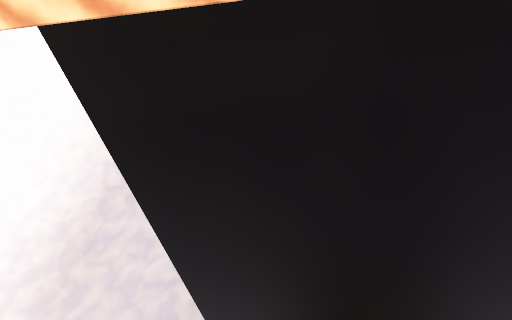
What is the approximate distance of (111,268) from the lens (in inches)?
40.14

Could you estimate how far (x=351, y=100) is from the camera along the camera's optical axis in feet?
1.326

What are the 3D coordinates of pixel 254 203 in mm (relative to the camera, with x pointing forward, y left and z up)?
(527, 2, -50)

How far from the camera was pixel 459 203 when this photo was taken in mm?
475

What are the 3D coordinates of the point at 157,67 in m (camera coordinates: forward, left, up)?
(0.411, 0.089, 0.084)

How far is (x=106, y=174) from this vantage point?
126.1 cm

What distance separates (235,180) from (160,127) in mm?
101

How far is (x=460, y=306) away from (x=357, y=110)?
0.367 meters

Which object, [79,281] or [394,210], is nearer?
[394,210]

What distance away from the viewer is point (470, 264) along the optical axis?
0.546m

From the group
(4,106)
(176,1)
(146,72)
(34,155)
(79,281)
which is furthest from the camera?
(4,106)

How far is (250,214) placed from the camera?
543mm

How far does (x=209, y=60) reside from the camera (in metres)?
0.397

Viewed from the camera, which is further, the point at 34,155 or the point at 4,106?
the point at 4,106

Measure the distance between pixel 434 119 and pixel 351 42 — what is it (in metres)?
0.109

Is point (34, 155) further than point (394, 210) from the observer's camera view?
Yes

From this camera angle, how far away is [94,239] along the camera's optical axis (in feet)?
3.587

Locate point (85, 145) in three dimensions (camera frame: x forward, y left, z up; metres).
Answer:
(1.380, 0.517, 0.044)

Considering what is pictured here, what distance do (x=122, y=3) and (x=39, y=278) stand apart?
0.971 metres

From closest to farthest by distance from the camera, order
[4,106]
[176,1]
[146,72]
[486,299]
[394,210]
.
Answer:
[176,1]
[146,72]
[394,210]
[486,299]
[4,106]

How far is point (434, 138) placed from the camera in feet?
1.378

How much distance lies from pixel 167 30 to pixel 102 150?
40.84 inches

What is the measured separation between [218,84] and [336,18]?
0.122 m
